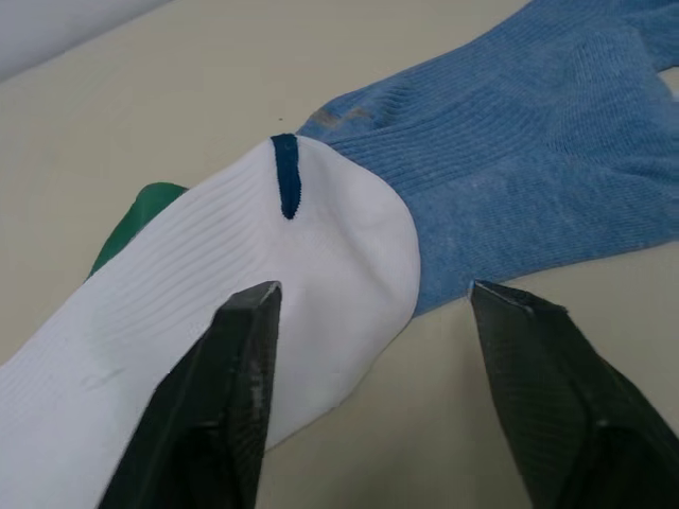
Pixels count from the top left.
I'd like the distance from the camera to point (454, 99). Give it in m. 0.17 m
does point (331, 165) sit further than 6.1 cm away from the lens Yes
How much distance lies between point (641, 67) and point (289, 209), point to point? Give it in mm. 131 mm
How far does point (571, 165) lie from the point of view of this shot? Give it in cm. 14 cm
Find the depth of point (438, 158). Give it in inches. 6 in
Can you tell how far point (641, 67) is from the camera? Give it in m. 0.14 m
